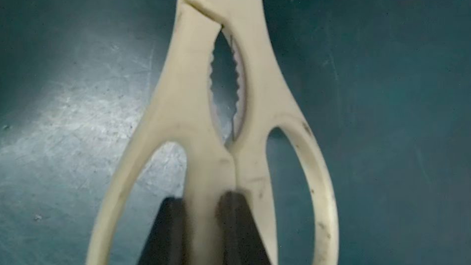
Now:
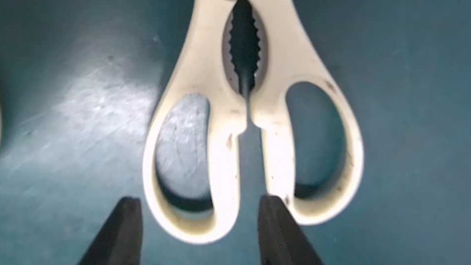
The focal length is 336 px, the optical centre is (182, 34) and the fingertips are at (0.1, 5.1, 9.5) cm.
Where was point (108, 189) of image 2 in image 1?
[73, 181]
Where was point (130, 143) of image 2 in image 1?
[92, 139]
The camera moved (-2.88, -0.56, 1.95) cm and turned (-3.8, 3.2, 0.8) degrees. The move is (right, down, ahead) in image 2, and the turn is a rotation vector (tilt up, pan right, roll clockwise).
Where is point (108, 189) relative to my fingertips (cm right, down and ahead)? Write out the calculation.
Match in image 1: (73, 181)
Lens distortion: small
With the camera's turn undone = (73, 181) rotated by (3.8, -3.2, -0.8) degrees = (57, 159)
Shift in x = 57 - 108 = -51 px
Pixels from centre = 57 - 182 = -125 px
Depth = (focal length · move right - pixels from centre · move ahead) / shift = (336 · (-2.88) - (-125) · 1.95) / (-51) = (-967.68 - (-243.75)) / (-51) = -723.93 / (-51) = 14.2 cm
Right of the camera ≈ -3.2 cm
Down from the camera ≈ 6.1 cm
From the fingertips = (right, down, depth) - fingertips = (-3.2, 6.1, 14.2) - (0.1, 5.1, 9.5) = (-3.3, 1.0, 4.7) cm
Between the fingers? no
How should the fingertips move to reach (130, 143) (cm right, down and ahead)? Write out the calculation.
Match in image 1: (92, 139)
Lens distortion: small
With the camera's turn undone = (92, 139) rotated by (3.8, -3.2, -0.8) degrees = (75, 118)
Shift in x = 75 - 130 = -55 px
Pixels from centre = 75 - 182 = -107 px
Depth = (focal length · move right - pixels from centre · move ahead) / shift = (336 · (-2.88) - (-107) · 1.95) / (-55) = (-967.68 - (-208.65)) / (-55) = -759.03 / (-55) = 13.8 cm
Right of the camera ≈ -2.1 cm
Down from the camera ≈ 4.2 cm
From the fingertips = (right, down, depth) - fingertips = (-2.1, 4.2, 13.8) - (0.1, 5.1, 9.5) = (-2.2, -0.9, 4.3) cm
Between the fingers? no
